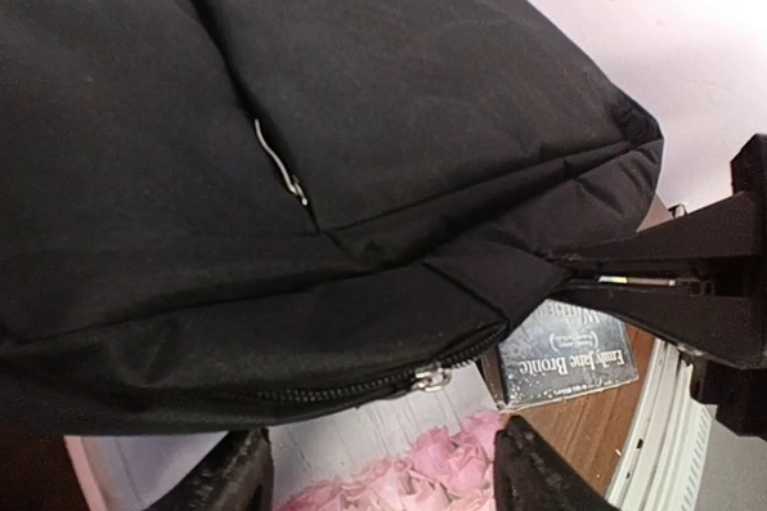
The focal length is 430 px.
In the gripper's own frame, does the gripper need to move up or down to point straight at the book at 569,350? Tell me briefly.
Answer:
It's down in the gripper's frame.
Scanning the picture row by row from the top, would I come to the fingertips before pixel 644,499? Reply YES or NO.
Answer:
YES.
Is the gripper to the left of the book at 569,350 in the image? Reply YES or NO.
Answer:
YES
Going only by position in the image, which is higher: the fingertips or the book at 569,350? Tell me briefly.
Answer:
In the image, the book at 569,350 appears higher than the fingertips.
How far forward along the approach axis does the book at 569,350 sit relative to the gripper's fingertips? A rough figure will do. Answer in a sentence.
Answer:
The forward offset of the book at 569,350 from the gripper's fingertips along the tool axis is 5 in.
